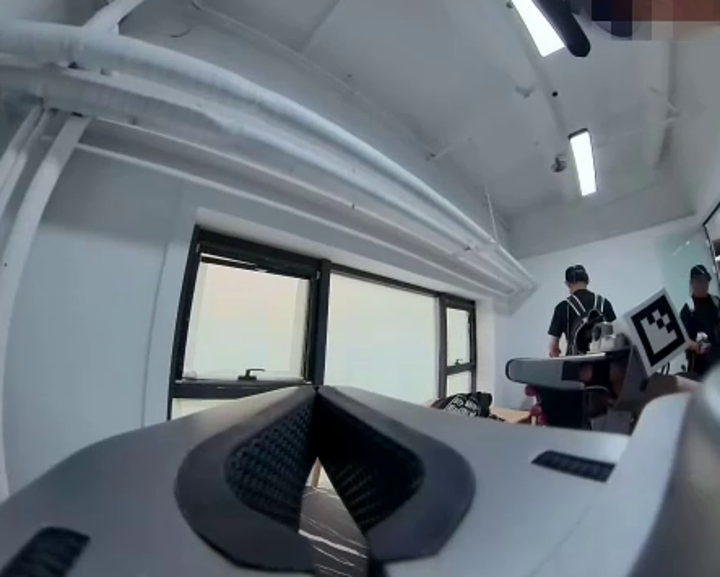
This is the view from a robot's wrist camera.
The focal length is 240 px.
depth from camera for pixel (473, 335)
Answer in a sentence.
The range from the camera to pixel (473, 335) is 3433 mm.
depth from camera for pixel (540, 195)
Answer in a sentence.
The range from the camera to pixel (540, 195) is 3443 mm.
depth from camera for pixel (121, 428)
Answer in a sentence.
The range from the camera to pixel (121, 428) is 626 mm.
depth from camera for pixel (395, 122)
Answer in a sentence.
The range from the camera to pixel (395, 122) is 2097 mm.
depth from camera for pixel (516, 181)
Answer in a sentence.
The range from the camera to pixel (516, 181) is 3137 mm.
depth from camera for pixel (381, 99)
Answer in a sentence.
The range from the camera to pixel (381, 99) is 1977 mm.
